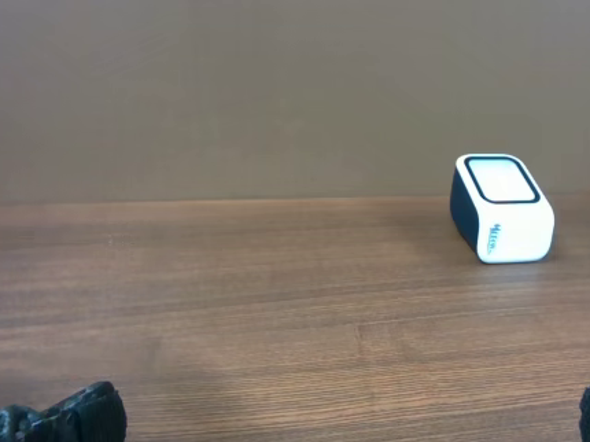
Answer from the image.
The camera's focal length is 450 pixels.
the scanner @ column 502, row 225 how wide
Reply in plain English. roughly 0.117 metres
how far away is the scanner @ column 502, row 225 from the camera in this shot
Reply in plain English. Close to 0.469 metres.
